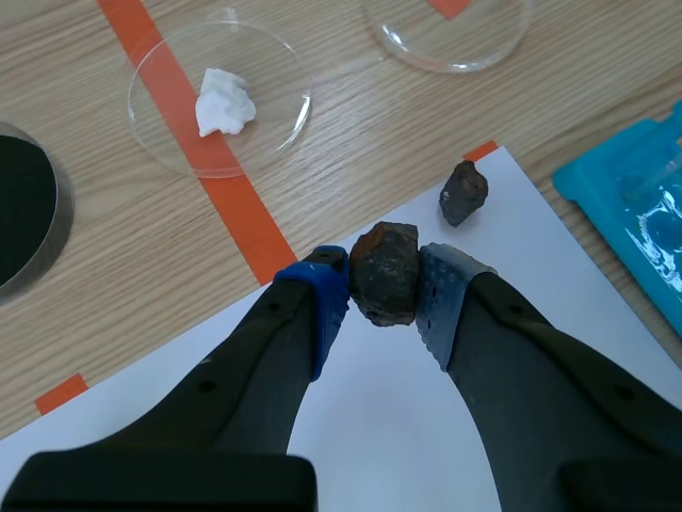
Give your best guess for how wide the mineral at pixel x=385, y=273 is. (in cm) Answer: 2.0 centimetres
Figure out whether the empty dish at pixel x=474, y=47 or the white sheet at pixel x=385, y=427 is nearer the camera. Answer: the white sheet
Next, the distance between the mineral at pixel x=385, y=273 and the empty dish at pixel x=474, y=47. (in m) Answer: 0.170 metres
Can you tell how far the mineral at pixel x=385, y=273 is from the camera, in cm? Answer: 11.7 centimetres
